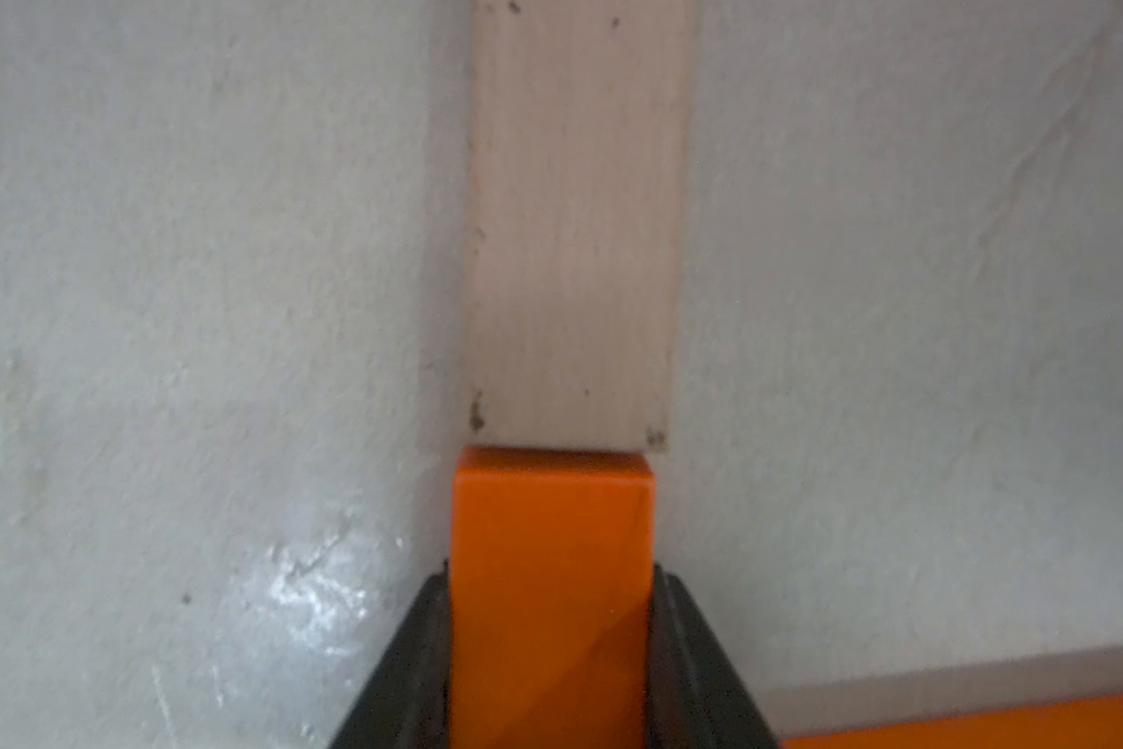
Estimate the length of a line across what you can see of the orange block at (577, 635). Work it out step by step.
Physical span ≈ 2.7 cm
Edge pixels: (452, 633), (646, 637)
Span in pixels = √((646 − 452)² + (637 − 633)²) = 194 px
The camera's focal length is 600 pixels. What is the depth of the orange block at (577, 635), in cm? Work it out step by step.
Depth = focal length × physical span ÷ span in pixels = 600 × 2.7 ÷ 194 = 8.4 cm
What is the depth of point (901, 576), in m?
0.100
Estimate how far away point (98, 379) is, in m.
0.096
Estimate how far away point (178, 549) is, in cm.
9.8
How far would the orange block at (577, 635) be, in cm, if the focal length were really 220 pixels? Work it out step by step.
Depth = focal length × physical span ÷ span in pixels = 220 × 2.7 ÷ 194 = 3.1 cm
